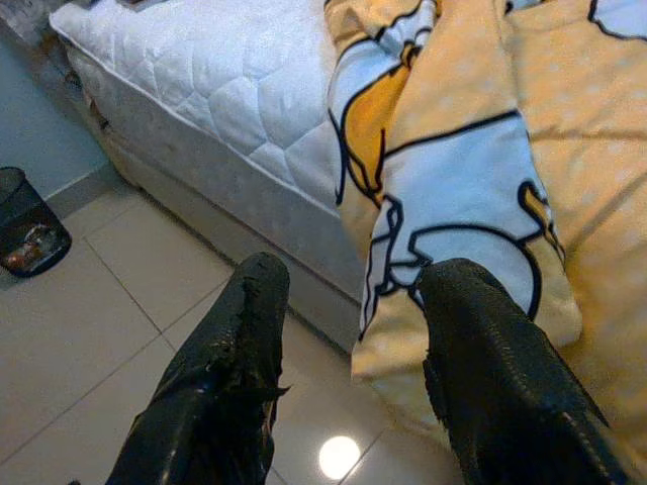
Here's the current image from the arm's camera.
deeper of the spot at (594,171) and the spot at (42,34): The spot at (42,34)
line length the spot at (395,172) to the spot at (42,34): 112.9 centimetres
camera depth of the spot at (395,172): 33.5 centimetres
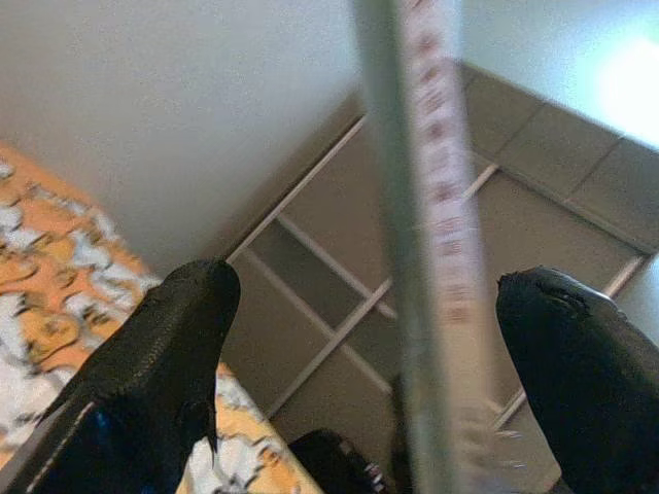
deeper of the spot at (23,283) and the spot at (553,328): The spot at (23,283)
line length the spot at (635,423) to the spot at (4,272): 83.1 centimetres
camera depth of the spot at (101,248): 104.7 centimetres
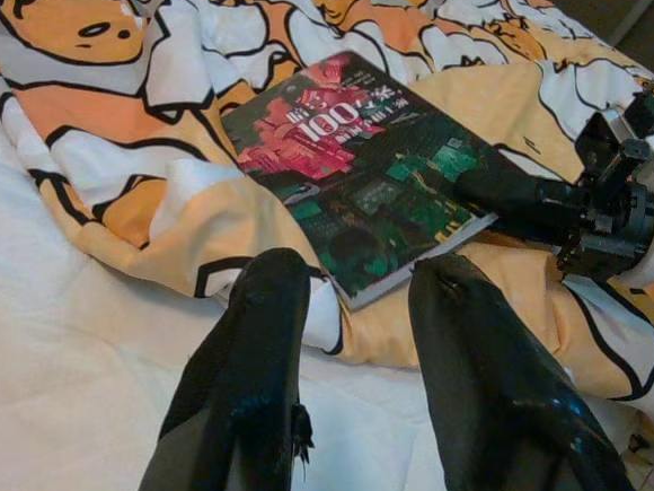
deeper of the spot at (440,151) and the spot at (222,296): The spot at (440,151)
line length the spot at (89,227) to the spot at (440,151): 21.8 centimetres
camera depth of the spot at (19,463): 19.0 centimetres
